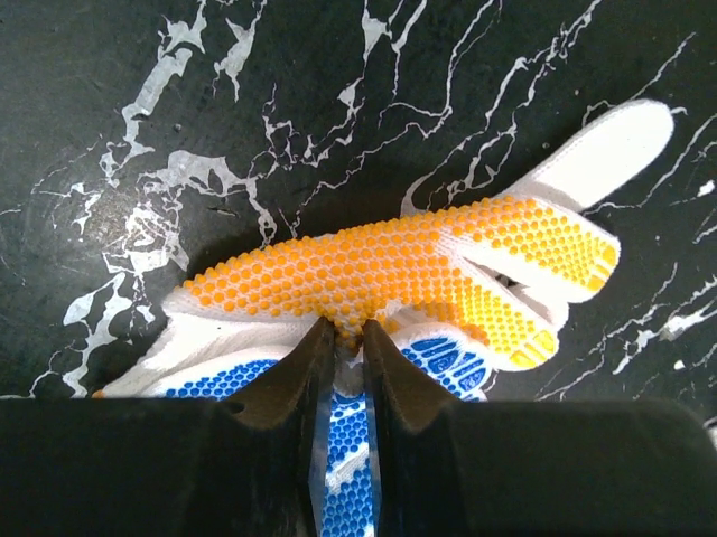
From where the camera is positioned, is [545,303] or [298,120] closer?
[298,120]

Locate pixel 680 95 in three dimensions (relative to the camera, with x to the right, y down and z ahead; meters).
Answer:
(0.122, -0.065, 0.160)

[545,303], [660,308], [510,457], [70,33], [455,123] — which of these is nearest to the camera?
[510,457]

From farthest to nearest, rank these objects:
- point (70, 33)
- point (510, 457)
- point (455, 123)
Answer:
point (455, 123), point (70, 33), point (510, 457)

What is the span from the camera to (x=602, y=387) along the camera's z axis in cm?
21.4

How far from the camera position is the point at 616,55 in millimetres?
151

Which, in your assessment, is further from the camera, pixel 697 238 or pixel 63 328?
pixel 697 238

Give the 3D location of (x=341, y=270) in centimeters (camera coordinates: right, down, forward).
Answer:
(-0.3, -0.1, 13.9)

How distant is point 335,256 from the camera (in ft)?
0.46

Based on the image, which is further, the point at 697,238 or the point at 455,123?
the point at 697,238

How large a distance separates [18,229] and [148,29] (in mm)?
78

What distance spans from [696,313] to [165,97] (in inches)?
9.53

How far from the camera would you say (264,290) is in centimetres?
13.9

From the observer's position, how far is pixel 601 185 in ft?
0.53

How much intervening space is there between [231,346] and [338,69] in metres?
0.10

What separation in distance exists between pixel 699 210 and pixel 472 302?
11.2cm

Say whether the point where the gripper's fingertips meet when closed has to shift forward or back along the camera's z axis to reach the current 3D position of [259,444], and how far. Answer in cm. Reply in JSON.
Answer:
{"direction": "back", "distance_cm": 10.4}

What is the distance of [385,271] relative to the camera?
0.14 m

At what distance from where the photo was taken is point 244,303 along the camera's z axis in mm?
140

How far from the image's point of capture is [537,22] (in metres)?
0.14

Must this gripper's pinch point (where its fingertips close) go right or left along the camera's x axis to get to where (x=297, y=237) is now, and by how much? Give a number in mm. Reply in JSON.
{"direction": "left", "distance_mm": 18}

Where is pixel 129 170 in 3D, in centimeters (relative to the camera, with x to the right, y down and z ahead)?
(-7.2, -3.3, 14.2)

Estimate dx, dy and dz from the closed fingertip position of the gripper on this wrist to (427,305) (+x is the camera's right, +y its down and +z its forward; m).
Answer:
(0.027, -0.007, 0.001)

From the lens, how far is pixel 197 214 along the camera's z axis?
0.15 meters

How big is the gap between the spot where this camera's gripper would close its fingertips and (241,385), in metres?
0.04

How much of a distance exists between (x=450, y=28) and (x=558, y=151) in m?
0.06

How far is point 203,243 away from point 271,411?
0.10 m
